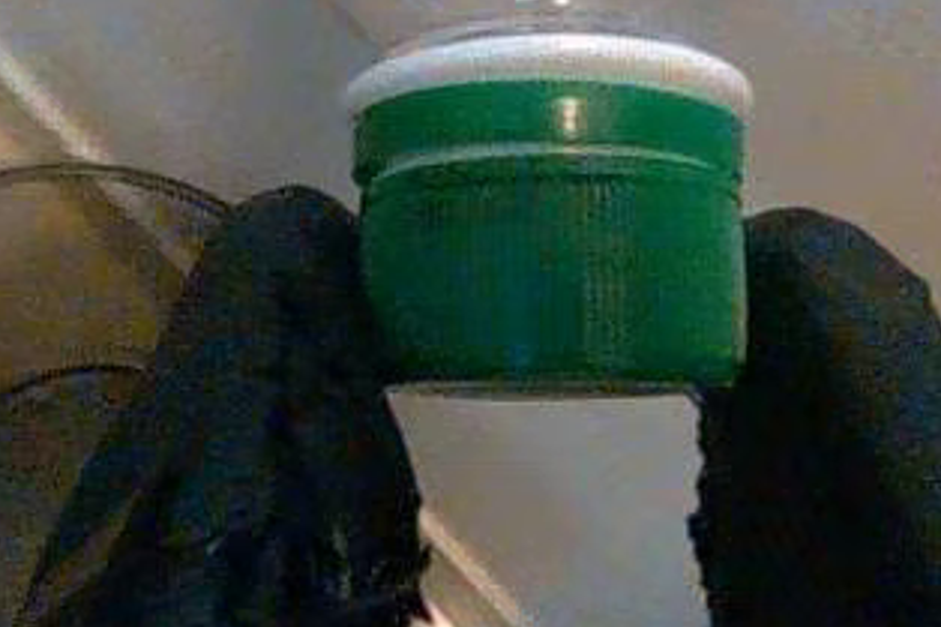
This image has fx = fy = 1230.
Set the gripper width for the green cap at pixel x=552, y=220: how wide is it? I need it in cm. Best guess: 2.5 cm.
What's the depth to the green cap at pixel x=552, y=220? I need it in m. It's roughly 0.076 m from the lens.
